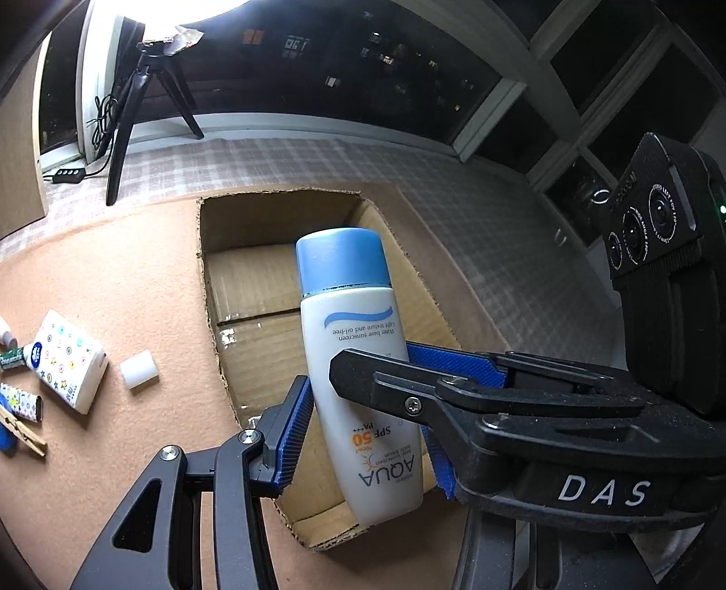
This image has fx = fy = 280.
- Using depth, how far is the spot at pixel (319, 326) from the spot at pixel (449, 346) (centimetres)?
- Roughly 14.4 centimetres in a straight line.
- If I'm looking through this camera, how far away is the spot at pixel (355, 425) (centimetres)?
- Roughly 10.5 centimetres.
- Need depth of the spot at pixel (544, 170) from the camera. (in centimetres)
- I'd estimate 105.8 centimetres.
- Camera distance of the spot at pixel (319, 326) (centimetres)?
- Approximately 11.2 centimetres.
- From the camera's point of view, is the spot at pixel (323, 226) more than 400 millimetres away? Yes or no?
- no
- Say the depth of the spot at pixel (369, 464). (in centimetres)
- It's 10.6 centimetres away.
